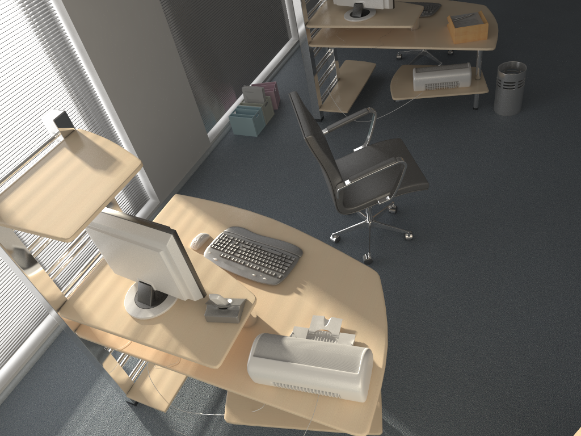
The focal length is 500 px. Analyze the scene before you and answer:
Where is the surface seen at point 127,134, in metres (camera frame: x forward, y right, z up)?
(3.57, -1.16, 0.59)

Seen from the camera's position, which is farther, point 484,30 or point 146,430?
point 484,30

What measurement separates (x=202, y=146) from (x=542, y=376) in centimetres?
311

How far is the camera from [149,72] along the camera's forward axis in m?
3.67

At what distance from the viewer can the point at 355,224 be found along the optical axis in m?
3.49

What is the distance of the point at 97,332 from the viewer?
227 centimetres

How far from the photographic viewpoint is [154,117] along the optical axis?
3796 mm

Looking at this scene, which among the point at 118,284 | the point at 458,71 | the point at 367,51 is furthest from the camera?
the point at 367,51

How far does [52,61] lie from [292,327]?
221 cm

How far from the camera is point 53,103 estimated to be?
3.07 m

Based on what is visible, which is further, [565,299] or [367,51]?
[367,51]

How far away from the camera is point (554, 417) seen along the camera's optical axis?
234cm

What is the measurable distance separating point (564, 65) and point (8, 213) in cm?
451

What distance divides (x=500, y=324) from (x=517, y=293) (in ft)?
0.78

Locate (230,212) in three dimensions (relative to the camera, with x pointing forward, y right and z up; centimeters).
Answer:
(270, -32, 3)

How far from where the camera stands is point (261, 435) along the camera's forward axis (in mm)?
2541

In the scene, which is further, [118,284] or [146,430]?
[146,430]

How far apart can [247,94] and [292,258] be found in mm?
2639

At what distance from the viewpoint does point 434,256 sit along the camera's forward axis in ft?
10.4

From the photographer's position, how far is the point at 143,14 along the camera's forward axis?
11.6ft

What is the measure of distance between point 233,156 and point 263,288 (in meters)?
2.29

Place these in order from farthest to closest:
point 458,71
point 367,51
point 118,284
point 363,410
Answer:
1. point 367,51
2. point 458,71
3. point 118,284
4. point 363,410

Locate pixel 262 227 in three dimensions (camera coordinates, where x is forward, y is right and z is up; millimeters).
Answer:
(2568, -143, -48)
